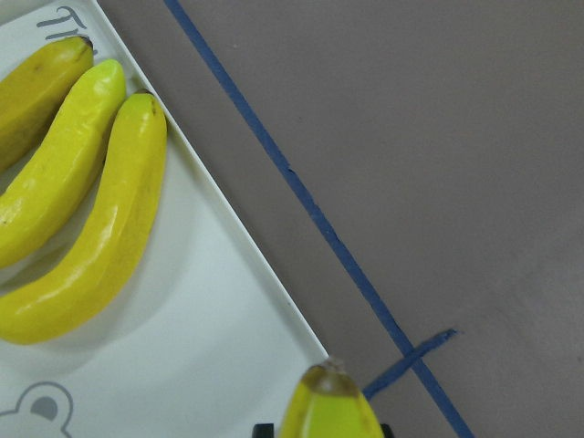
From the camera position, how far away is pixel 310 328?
297 millimetres

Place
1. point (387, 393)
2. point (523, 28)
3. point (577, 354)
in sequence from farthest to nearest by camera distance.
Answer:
point (523, 28) > point (577, 354) > point (387, 393)

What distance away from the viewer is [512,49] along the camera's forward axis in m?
0.38

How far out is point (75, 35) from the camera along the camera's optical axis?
0.33 meters

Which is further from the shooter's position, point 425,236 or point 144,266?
point 425,236

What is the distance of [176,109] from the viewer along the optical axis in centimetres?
32.9

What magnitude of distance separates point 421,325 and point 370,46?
0.23m

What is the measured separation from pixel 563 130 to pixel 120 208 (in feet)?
1.20

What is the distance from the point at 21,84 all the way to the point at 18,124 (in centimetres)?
2.8

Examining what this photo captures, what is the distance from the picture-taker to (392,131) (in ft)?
1.14

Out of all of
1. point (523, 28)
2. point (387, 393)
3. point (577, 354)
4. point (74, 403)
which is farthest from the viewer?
point (523, 28)

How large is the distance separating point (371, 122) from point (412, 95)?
0.148 feet

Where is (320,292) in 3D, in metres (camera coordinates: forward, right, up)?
(0.313, 0.021, -0.052)

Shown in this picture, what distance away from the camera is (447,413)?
307 mm

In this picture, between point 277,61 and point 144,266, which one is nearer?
point 144,266

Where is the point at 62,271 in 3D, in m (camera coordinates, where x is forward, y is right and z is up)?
(0.263, -0.143, -0.031)

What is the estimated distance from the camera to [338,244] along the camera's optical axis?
12.67 inches

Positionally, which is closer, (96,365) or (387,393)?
(96,365)

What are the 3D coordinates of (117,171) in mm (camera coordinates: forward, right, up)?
(283, -117, 34)

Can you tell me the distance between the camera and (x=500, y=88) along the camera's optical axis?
36.7 cm

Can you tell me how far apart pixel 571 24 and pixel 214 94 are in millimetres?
336

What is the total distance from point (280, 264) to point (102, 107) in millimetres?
167

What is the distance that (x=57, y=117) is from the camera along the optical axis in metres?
0.29
